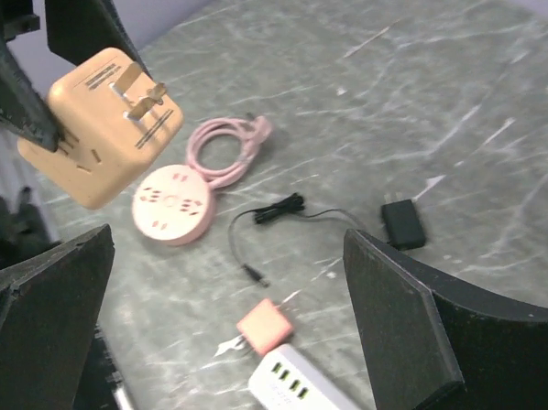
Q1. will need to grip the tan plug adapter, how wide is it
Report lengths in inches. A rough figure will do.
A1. My estimate is 2 in.

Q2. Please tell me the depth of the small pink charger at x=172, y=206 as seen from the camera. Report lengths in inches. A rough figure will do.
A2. About 19 in.

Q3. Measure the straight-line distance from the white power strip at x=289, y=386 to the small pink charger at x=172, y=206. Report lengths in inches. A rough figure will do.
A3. Best guess: 10 in.

